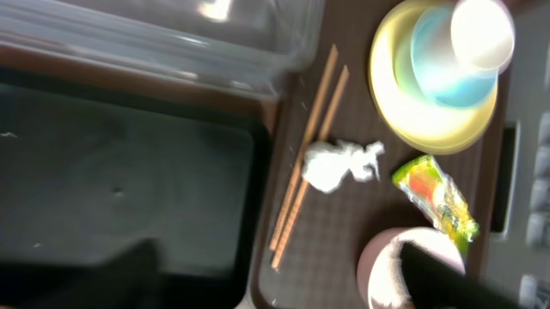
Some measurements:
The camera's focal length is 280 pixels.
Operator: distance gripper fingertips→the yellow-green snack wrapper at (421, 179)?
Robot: It's 30.4 centimetres.
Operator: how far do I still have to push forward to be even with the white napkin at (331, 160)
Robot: 19.0 centimetres more.
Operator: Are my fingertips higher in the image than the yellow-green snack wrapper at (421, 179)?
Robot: No.
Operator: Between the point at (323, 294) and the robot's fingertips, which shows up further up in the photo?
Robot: In the photo, the robot's fingertips appear further up.
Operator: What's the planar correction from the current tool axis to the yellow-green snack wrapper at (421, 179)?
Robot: Move the gripper 17.8 centimetres to the right and 10.6 centimetres down.
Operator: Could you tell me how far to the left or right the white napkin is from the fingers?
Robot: 5.7 centimetres to the right, roughly.
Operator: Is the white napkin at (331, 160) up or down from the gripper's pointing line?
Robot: In the gripper's frame, the vertical direction toward the white napkin at (331, 160) is down.
